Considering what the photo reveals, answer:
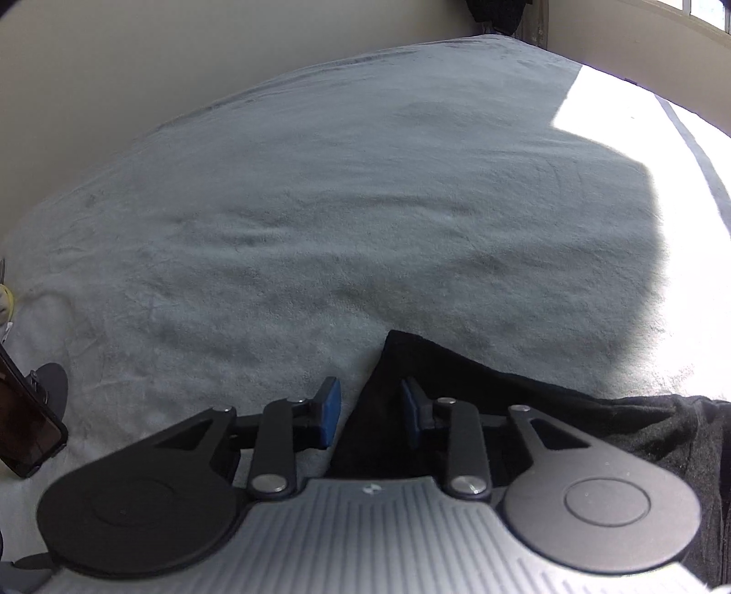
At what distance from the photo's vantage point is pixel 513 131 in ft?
1.13

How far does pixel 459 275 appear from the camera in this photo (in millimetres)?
202

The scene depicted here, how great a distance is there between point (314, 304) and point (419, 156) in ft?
0.65

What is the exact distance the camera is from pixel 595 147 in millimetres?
322

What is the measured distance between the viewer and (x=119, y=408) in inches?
6.34

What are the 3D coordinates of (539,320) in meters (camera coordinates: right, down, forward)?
(0.096, 0.010, 0.175)

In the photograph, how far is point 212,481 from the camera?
5.5 cm

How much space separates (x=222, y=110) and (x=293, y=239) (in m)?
0.47

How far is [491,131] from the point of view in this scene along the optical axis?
0.34 metres

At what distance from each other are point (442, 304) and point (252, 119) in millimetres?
449

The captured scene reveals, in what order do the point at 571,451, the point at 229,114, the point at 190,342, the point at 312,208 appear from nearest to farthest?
the point at 571,451 → the point at 190,342 → the point at 312,208 → the point at 229,114

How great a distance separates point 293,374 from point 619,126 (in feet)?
1.94

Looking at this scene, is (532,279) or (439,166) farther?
(439,166)

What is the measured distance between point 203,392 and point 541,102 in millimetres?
603

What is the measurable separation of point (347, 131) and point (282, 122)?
0.12 m

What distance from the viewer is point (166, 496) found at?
47mm

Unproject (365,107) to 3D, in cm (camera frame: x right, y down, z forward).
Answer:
(-0.6, -28.2, 43.0)

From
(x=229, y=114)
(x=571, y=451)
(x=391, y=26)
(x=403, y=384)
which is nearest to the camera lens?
(x=571, y=451)

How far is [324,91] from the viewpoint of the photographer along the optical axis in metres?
0.51

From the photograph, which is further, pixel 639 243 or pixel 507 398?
pixel 639 243

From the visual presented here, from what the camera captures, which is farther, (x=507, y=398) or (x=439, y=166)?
(x=439, y=166)

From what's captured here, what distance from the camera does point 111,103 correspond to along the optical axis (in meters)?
0.73

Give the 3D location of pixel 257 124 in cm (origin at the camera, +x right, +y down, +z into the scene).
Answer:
(-16.5, -26.2, 43.0)
